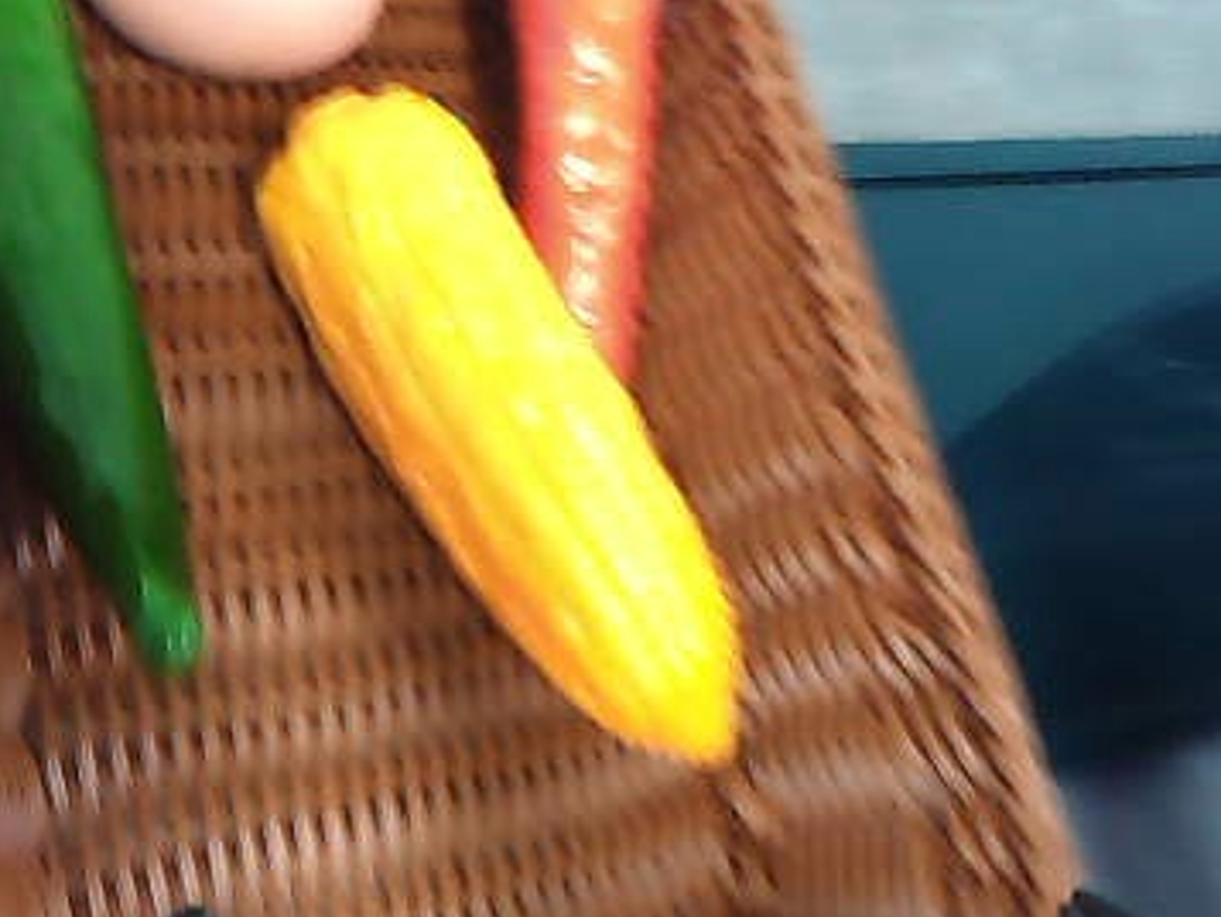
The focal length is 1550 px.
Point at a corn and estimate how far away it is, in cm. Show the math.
Location: (456, 354)
Opposite edges: (312, 108), (706, 762)
Span in the image = sqrt((706 - 312)^2 + (762 - 108)^2) = 764 px
Physical span: about 14.0 cm
Depth = focal length * physical span / span in the image = 1550 * 14.0 / 764 = 28.4 cm
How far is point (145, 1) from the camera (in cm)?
29.9
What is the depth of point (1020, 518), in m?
0.38
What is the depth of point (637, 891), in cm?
30.3
